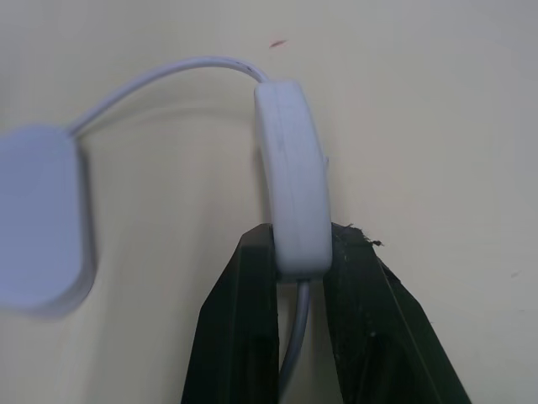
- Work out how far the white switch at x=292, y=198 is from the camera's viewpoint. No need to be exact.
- It's about 8 cm away.
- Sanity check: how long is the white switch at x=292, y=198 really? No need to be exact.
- About 5 cm, I think.
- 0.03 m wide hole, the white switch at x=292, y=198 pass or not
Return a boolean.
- True
